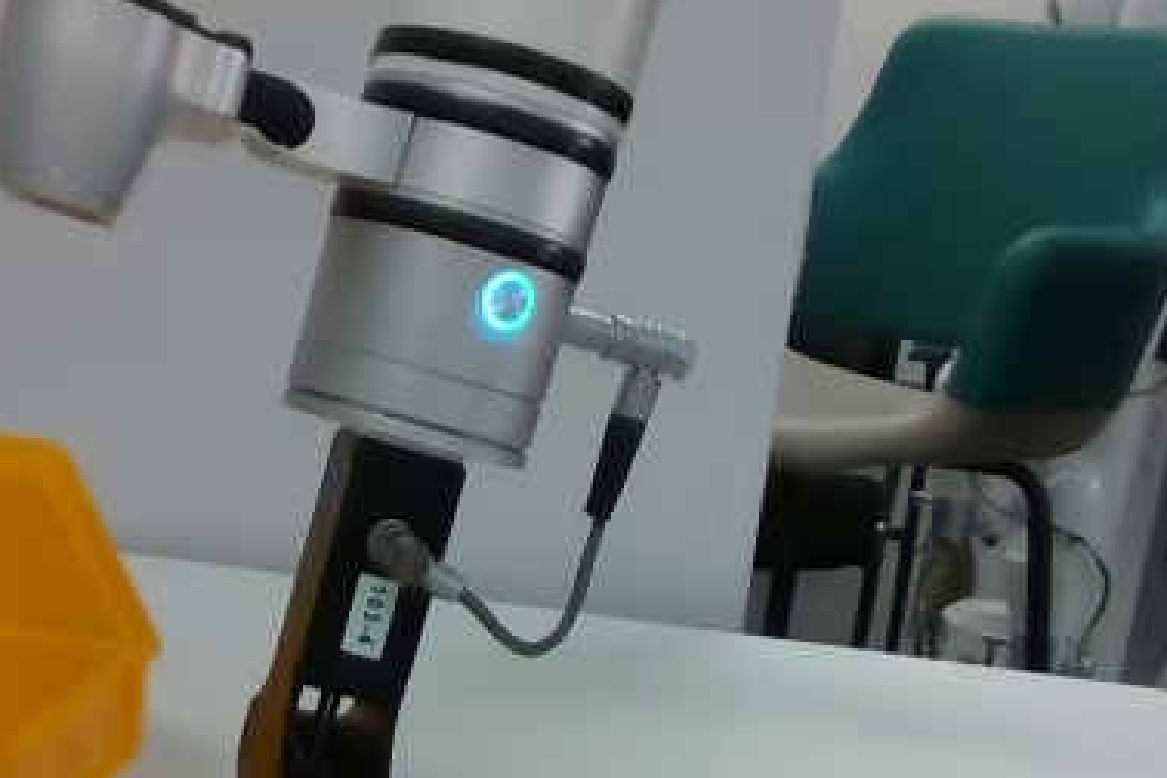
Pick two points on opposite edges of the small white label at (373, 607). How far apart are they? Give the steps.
Real size ≈ 1.6 cm
Endpoints: (360, 657), (381, 579)
Size in the image = sqrt((381 - 360)^2 + (657 - 579)^2) = 81 px
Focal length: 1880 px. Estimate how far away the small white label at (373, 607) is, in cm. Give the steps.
Distance = focal length * real size / size in the image = 1880 * 1.6 / 81 = 37.1 cm
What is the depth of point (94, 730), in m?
0.558
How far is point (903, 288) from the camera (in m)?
1.760
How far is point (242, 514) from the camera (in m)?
0.918
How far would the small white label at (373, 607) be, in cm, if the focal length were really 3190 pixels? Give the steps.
Distance = focal length * real size / size in the image = 3190 * 1.6 / 81 = 63.0 cm
